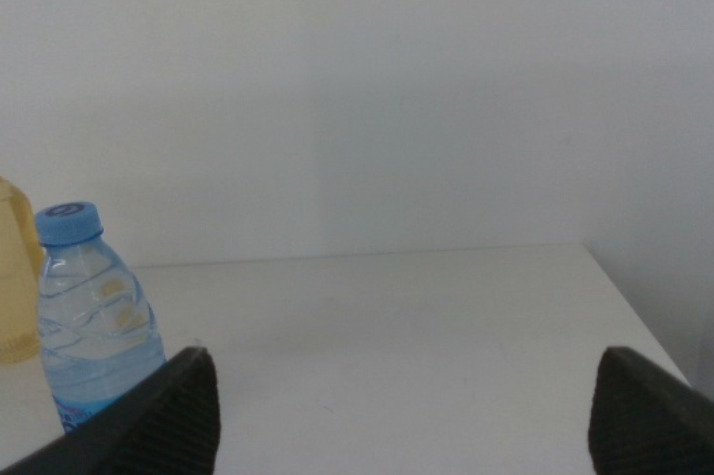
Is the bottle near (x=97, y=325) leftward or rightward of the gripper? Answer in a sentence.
Relative to the end effector, the bottle near (x=97, y=325) falls on the left.
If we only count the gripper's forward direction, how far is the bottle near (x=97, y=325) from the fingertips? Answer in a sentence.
For the fingertips to be even with the bottle near (x=97, y=325), the arm must advance 7.8 inches.
